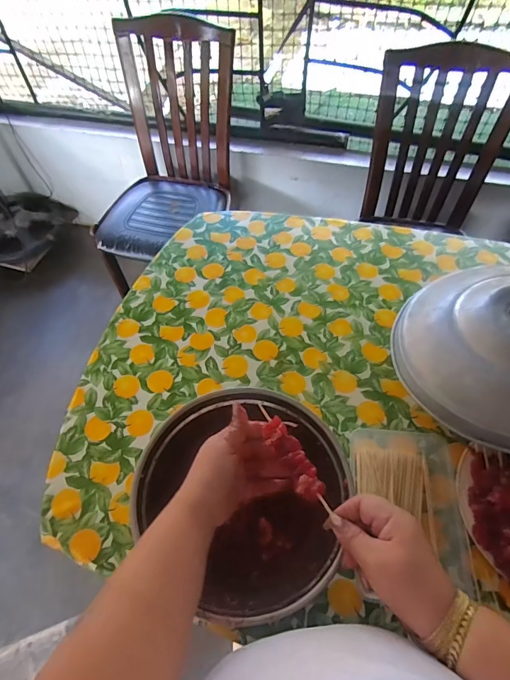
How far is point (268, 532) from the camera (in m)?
0.48
